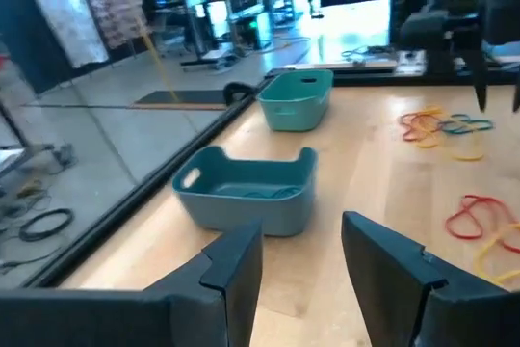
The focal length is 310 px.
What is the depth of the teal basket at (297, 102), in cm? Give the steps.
Real span ≈ 11.9 cm
Edges: (259, 100), (328, 100)
Apparent span = 328 - 259 = 69 px
Depth = focal length × real span / apparent span = 310 × 11.9 / 69 = 53.5 cm
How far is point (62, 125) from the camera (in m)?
3.306
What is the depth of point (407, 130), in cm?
47.2
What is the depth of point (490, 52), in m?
0.630
